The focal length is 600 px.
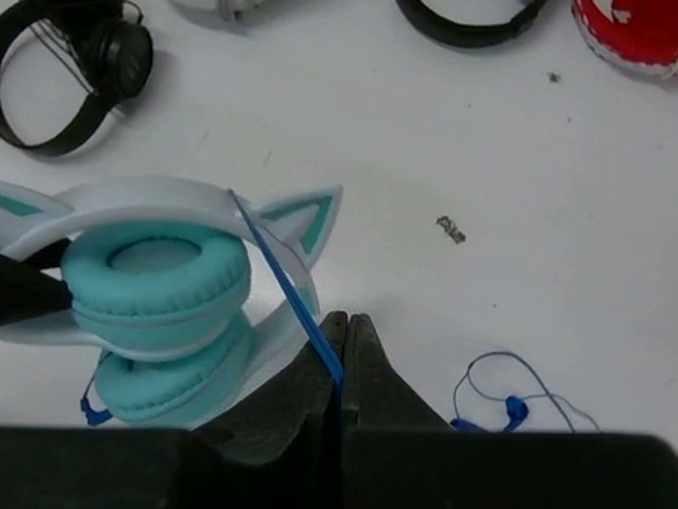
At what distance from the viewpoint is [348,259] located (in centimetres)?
49.8

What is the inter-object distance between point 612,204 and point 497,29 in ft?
0.59

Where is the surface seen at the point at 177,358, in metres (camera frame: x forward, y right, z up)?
(0.296, -0.079, -0.051)

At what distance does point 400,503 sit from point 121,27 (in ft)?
1.84

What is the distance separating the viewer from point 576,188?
1.591ft

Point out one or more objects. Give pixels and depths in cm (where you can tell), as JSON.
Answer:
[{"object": "headphones", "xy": [156, 286], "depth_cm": 26.5}, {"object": "thin blue cable", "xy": [283, 280]}]

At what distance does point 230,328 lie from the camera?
30.9 centimetres

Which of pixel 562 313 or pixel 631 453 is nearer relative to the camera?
pixel 631 453

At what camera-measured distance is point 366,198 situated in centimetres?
50.9

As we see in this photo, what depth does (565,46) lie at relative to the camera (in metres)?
0.52

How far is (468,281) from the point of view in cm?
47.8

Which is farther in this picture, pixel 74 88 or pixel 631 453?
pixel 74 88

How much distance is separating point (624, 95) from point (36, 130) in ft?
1.76

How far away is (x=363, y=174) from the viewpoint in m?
0.52

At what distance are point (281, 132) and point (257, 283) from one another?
139 mm

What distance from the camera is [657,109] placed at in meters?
0.49

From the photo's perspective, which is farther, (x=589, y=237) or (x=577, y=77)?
(x=577, y=77)

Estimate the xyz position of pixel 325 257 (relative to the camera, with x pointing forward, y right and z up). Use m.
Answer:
(0.501, -0.011, -0.002)
